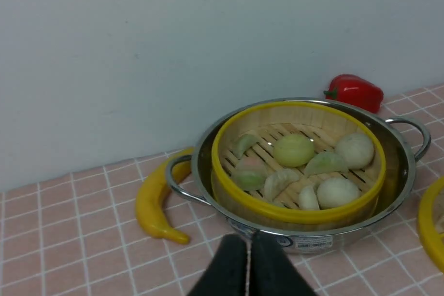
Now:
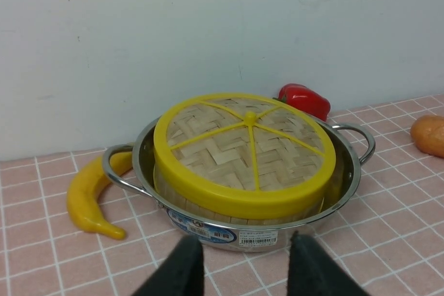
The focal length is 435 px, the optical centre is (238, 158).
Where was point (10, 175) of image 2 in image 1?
[83, 185]
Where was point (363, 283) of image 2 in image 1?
[417, 281]
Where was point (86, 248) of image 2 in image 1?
[155, 253]
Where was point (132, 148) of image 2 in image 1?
[191, 158]
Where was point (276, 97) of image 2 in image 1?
[327, 90]
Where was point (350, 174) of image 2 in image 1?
[405, 171]
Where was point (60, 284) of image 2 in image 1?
[133, 289]
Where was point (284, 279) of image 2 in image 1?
[341, 279]
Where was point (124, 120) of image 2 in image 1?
[179, 125]
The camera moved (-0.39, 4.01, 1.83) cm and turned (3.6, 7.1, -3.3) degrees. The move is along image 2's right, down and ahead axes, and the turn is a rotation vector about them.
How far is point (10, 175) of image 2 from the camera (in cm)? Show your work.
In image 1: (83, 185)
Lens distortion: small
Corrected for the turn = (83, 185) rotated by (-3.6, -7.1, 3.3) degrees = (16, 204)
Shift in y = 204 - 175 = 29 px
Pixels from centre = 204 - 158 = 46 px
Depth = (focal length * move down - pixels from centre * move ahead) / shift = (435 * 4.01 - 46 * 1.83) / 29 = (1744.35 - 84.18) / 29 = 1660.17 / 29 = 57.2 cm
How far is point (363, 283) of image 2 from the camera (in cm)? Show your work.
In image 1: (417, 281)
Lens distortion: small
Corrected for the turn = (417, 281) rotated by (-3.6, -7.1, 3.3) degrees = (352, 314)
Shift in y = 314 - 283 = 31 px
Pixels from centre = 314 - 158 = 156 px
Depth = (focal length * move down - pixels from centre * move ahead) / shift = (435 * 4.01 - 156 * 1.83) / 31 = (1744.35 - 285.48) / 31 = 1458.87 / 31 = 47.1 cm
